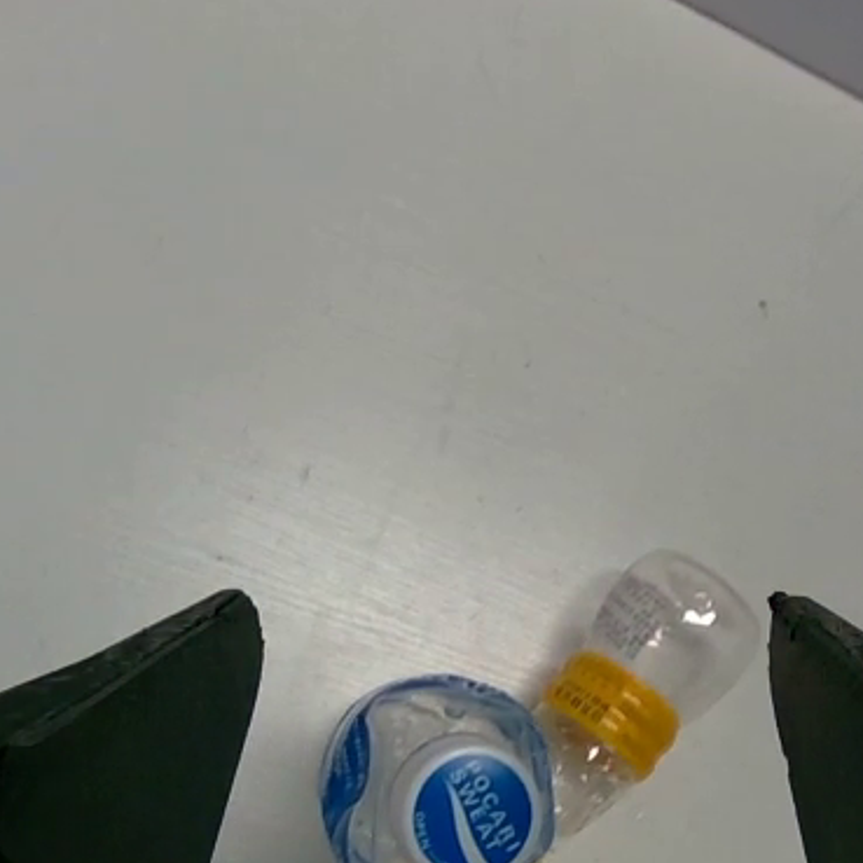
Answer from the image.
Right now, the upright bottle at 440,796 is 5.7 cm from the gripper tips.
